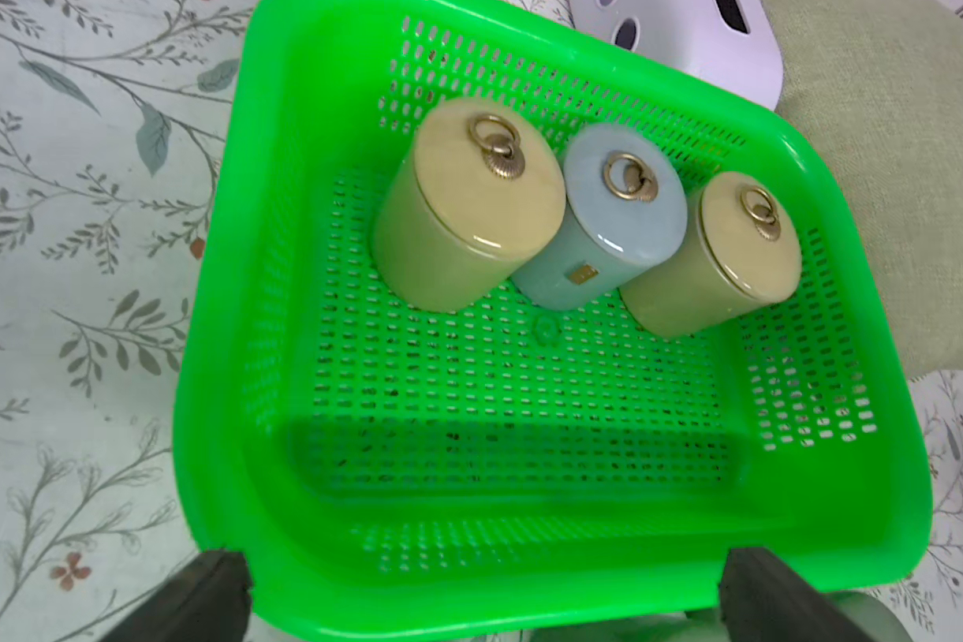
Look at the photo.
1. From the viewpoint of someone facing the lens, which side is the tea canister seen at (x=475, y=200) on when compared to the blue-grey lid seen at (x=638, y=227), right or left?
Right.
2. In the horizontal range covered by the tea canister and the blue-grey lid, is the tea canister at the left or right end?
Left.
